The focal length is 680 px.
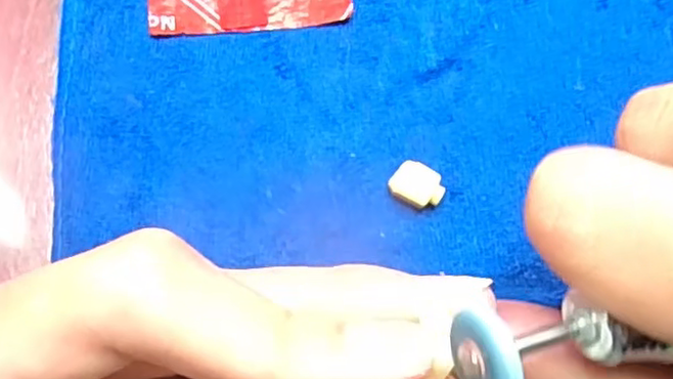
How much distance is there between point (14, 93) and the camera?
18.9 cm

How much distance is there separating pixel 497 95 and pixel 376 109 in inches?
1.36

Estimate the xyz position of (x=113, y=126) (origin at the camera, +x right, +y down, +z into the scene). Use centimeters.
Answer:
(-6.3, -1.8, 18.7)

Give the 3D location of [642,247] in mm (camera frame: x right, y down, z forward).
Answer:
(40, 7, 90)

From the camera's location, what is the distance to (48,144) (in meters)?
0.187

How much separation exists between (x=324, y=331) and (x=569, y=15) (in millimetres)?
139

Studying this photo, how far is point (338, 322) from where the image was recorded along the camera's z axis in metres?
0.104

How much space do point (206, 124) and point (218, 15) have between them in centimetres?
3.3

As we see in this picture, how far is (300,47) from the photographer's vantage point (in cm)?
19.3

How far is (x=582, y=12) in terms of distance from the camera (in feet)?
0.650

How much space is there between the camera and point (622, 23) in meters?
0.197

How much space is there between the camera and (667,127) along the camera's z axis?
11.2 cm

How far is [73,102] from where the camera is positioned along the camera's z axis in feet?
0.615

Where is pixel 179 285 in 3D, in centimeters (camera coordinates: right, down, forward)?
(-2.2, 1.4, 9.6)

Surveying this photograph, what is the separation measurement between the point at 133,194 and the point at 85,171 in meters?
0.015

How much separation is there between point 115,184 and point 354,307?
0.102 metres

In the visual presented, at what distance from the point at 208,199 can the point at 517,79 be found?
93 millimetres

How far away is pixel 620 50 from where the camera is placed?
0.643 ft
